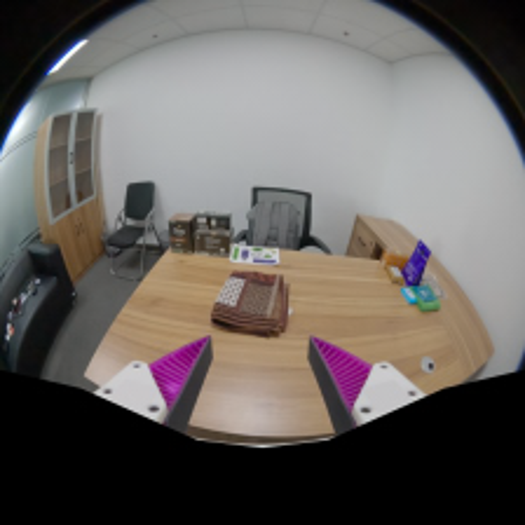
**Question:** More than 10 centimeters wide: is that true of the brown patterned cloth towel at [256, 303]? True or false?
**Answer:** true

